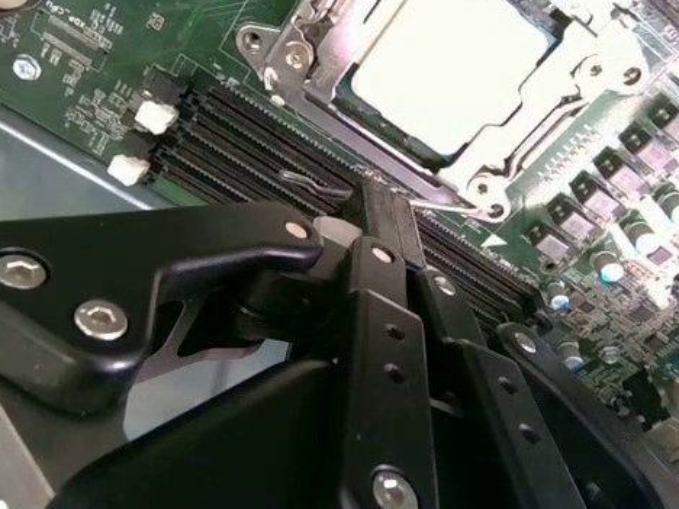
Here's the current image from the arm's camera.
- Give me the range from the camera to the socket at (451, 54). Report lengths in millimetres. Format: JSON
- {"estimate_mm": 156}
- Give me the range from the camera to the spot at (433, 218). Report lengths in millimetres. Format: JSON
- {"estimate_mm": 195}
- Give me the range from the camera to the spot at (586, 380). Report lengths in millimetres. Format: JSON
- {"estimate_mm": 236}
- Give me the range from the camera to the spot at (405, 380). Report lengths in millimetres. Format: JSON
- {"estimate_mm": 82}
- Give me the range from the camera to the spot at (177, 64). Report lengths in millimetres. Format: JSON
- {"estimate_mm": 169}
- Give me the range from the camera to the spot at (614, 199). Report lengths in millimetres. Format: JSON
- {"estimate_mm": 181}
